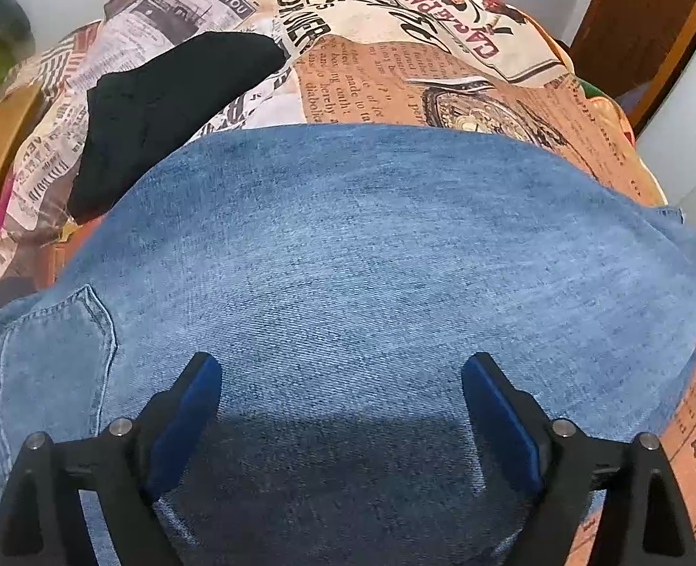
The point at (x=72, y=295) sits 15.6 cm from the camera.
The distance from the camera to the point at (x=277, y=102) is 21.0 cm.
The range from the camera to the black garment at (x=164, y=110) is 27.9 cm.
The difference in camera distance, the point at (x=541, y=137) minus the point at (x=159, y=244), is 11.3 cm.
